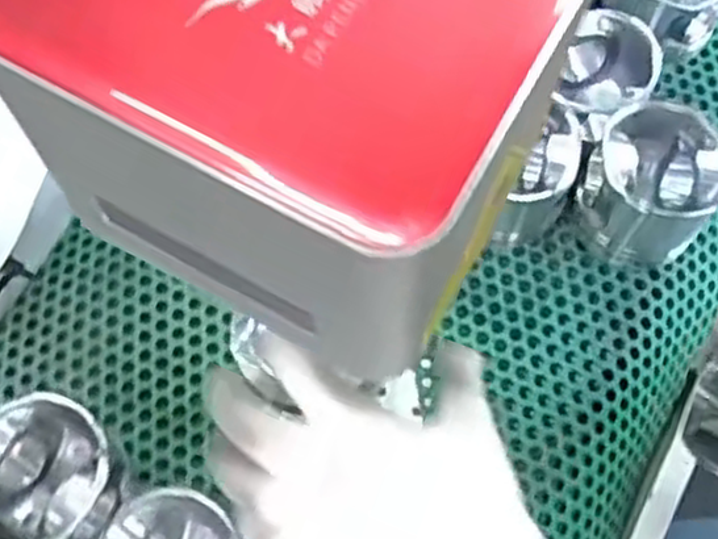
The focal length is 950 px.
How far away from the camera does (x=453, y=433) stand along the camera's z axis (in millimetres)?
429

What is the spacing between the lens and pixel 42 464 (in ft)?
1.702

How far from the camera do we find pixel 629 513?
600 millimetres

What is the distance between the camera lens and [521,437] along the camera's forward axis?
0.560 meters

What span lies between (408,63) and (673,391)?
46.3cm

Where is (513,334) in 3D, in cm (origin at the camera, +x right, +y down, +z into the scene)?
(9.4, 3.9, 58.3)

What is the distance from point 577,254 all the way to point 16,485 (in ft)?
1.176

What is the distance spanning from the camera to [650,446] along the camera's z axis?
1.976ft

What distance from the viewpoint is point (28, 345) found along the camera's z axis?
57.8cm

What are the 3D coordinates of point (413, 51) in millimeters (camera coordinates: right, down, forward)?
(12, -47, 201)

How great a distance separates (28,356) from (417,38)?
1.451 feet

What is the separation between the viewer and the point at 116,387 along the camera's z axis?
569 millimetres

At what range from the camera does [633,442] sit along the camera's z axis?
1.929 ft

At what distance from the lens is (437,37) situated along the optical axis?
204 mm

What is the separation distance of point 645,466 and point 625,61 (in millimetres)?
261

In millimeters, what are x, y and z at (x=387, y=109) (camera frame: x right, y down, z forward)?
(6, -33, 195)

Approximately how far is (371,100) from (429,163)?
18mm

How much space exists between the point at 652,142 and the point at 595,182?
0.049 metres
